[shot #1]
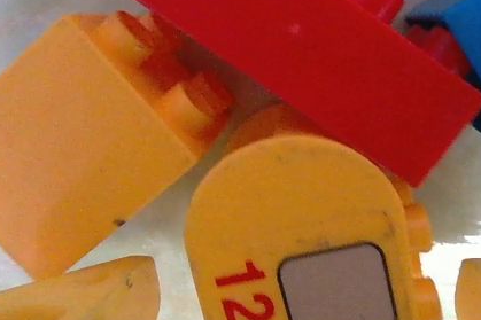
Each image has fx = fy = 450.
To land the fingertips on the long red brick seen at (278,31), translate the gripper 0 cm to the left, 5 cm up and 0 cm back.
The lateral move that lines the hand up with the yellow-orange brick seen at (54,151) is 4 cm to the left.
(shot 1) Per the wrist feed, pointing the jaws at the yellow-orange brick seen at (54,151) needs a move up.
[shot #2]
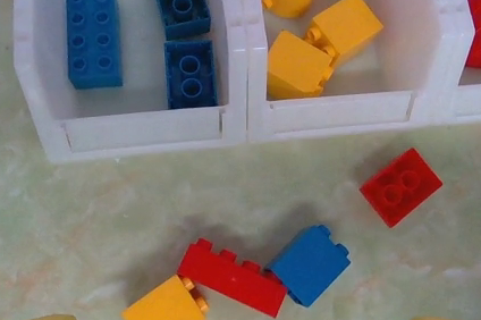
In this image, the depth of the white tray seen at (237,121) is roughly 27 cm.
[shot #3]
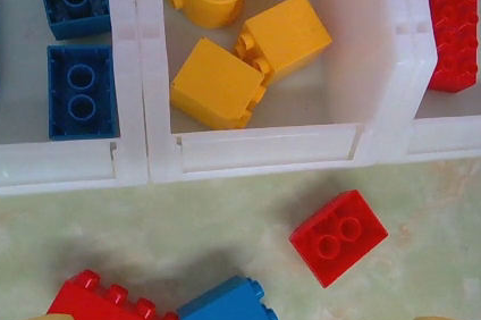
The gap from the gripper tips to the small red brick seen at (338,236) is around 16 cm.
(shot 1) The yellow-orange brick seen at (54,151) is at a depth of 8 cm.
